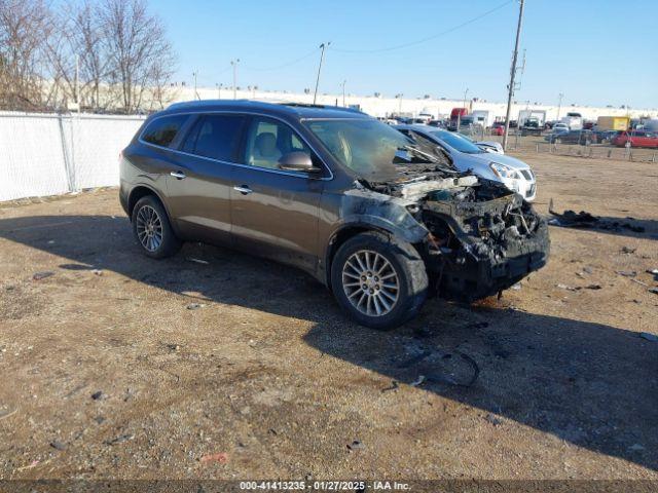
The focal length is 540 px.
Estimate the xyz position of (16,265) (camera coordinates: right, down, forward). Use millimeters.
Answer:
(-3936, 240, 6848)

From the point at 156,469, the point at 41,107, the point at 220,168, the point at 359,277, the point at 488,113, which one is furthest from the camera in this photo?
the point at 488,113

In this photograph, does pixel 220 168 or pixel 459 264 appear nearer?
pixel 459 264

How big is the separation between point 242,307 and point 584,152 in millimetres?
35429

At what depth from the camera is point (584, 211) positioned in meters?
11.7

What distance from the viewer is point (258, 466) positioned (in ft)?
10.1

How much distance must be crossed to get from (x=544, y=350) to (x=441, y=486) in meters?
2.12

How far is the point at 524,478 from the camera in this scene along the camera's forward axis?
3025 millimetres

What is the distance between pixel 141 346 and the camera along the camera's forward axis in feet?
15.0

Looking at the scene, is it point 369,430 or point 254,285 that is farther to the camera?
point 254,285

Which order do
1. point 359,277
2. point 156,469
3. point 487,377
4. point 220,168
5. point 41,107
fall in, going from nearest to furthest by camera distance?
1. point 156,469
2. point 487,377
3. point 359,277
4. point 220,168
5. point 41,107

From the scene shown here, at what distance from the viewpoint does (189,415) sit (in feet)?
11.7

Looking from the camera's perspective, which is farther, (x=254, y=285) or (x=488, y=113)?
(x=488, y=113)

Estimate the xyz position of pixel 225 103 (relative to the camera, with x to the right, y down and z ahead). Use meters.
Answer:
(-1.19, -1.65, 6.23)

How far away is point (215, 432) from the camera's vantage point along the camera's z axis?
3379 mm

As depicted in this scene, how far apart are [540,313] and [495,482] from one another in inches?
113

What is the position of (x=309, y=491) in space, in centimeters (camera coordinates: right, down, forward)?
(-10, 131, 289)

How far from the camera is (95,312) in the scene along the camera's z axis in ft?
17.4

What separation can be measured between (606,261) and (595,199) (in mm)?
6676

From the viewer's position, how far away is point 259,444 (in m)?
3.29

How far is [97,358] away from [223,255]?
3.15 meters

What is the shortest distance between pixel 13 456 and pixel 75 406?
1.82 feet

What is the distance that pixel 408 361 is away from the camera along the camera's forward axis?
439 cm
